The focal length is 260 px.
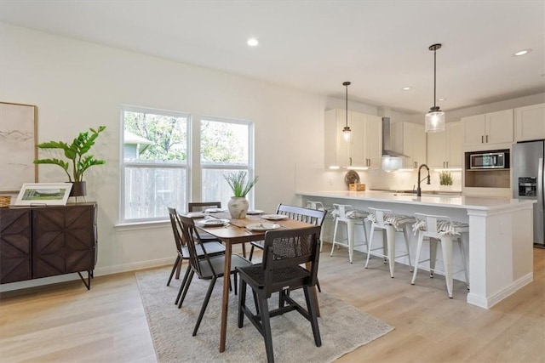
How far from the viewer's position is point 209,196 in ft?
13.3

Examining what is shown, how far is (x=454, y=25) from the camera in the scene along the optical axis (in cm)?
271

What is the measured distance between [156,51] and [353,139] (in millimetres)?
3708

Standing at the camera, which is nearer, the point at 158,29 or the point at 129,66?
the point at 158,29

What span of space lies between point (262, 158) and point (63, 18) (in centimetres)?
294

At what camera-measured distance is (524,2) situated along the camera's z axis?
2352mm

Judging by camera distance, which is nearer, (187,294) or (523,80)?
(187,294)

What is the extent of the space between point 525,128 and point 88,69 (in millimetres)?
6801

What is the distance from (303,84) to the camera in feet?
14.9

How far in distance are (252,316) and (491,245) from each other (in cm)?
235

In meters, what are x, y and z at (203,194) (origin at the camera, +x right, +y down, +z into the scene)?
(-1.05, 0.19, 3.98)

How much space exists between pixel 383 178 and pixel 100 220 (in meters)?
5.57

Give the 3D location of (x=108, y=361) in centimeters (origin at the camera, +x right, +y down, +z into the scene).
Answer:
(-109, 120, 175)

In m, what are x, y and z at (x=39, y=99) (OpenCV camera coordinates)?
(-2.59, -0.91, 2.92)

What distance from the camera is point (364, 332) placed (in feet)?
6.66

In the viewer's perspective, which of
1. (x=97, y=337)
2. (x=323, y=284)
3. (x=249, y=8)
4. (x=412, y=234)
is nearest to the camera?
(x=97, y=337)

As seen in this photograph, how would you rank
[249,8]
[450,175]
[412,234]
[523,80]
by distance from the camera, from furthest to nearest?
1. [450,175]
2. [523,80]
3. [412,234]
4. [249,8]

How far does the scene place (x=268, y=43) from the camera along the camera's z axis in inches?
123

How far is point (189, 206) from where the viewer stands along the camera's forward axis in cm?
334

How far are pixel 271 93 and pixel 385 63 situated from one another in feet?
5.98

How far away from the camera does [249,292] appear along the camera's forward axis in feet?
9.18

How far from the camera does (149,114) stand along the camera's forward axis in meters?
3.62

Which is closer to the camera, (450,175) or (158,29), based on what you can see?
(158,29)
